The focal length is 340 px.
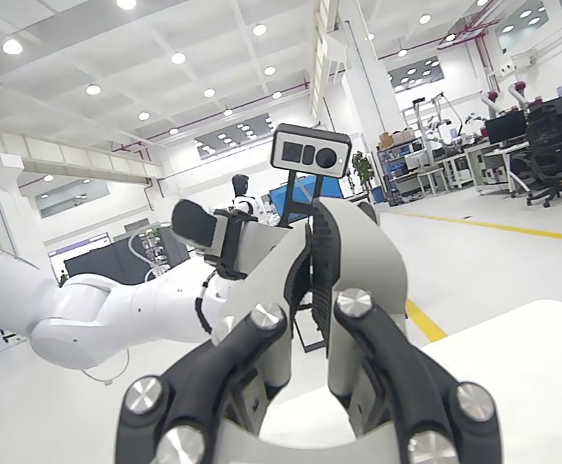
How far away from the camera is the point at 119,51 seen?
4.373 metres

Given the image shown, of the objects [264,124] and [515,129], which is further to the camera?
[264,124]

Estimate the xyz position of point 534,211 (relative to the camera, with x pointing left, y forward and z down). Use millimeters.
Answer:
(-2566, 3306, -206)

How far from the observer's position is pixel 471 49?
6.122 m

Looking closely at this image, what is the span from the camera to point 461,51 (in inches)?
241.42

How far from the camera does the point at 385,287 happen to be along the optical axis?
90mm

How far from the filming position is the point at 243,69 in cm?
568.2

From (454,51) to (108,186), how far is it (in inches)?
276.15

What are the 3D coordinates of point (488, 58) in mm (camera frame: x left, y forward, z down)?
(-3961, 6142, -3293)

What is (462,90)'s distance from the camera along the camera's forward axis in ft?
19.882

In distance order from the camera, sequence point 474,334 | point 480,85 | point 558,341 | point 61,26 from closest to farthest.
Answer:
point 558,341 → point 474,334 → point 61,26 → point 480,85

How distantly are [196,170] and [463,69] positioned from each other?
529.0cm

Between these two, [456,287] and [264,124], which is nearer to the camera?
[456,287]

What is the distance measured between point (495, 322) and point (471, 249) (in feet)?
9.431

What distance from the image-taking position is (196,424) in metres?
0.065

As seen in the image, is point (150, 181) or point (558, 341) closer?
point (558, 341)

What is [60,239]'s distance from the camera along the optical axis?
6.332 meters

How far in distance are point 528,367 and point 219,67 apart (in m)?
5.885

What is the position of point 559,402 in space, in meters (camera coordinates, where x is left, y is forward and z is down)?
(-0.307, 0.356, 0.188)

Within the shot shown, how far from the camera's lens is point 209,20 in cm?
434.3

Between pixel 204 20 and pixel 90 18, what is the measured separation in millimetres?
1350

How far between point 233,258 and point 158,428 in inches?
8.63

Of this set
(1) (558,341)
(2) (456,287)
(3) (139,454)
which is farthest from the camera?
(2) (456,287)
